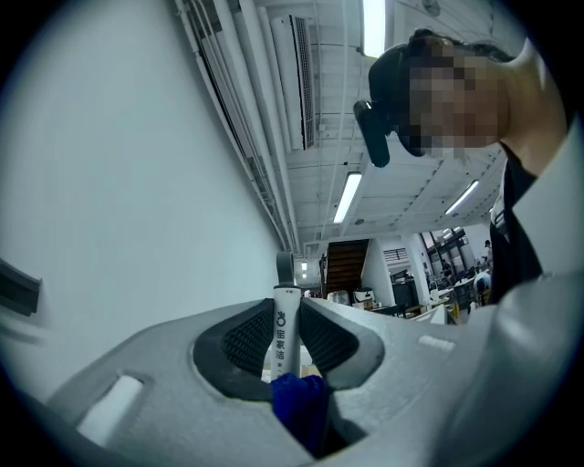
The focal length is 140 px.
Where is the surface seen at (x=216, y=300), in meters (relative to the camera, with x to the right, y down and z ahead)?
(-0.506, 0.499, 0.873)

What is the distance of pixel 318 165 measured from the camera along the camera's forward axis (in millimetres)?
1897

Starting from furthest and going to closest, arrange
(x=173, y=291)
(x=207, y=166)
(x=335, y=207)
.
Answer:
(x=335, y=207), (x=207, y=166), (x=173, y=291)

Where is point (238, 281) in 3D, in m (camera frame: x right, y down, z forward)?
(-0.470, 0.486, 1.258)

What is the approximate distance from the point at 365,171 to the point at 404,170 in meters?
0.927

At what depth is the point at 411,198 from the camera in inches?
96.80

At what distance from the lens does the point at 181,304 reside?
564mm

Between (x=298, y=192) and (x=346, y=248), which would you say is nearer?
(x=298, y=192)

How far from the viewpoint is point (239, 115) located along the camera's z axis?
1.038 meters

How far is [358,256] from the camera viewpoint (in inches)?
161.10

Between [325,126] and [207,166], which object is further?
[325,126]

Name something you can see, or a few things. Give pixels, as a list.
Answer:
- toilet brush (286, 343)

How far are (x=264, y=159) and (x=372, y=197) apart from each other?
2247 millimetres

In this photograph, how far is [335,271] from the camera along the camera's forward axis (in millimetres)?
4342

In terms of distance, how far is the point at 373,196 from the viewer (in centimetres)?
244.6

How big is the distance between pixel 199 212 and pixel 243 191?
2.800 ft

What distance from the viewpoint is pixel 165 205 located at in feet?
1.816

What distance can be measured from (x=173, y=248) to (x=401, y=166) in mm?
2987
